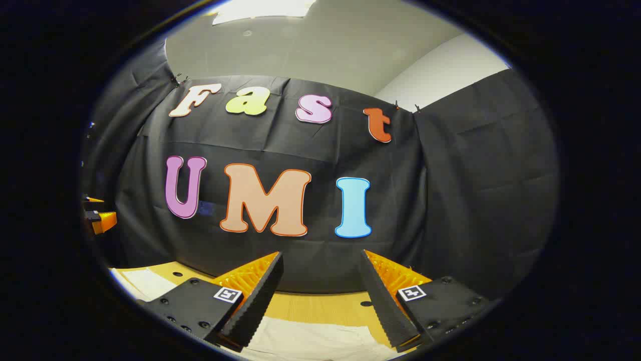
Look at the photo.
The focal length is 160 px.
1. Out of the point at [185, 172] and the point at [373, 91], which is closer in?
the point at [185, 172]
2. What distance is there between the point at [396, 207] and the point at [185, 172]?
98.5 centimeters
3. How far back from the lens is the point at [205, 175]?
51.1 centimeters
4. Measured from the camera, is the point at [396, 207] farther than the point at [293, 153]?
yes
5. What's the range from the camera to the point at [226, 136]?
55.8 centimeters
6. I'd like the distance from the camera to the point at [288, 296].
51.7 centimeters
7. Tell me how far it is between the point at [293, 153] and the point at [205, 175].
37.7 centimeters
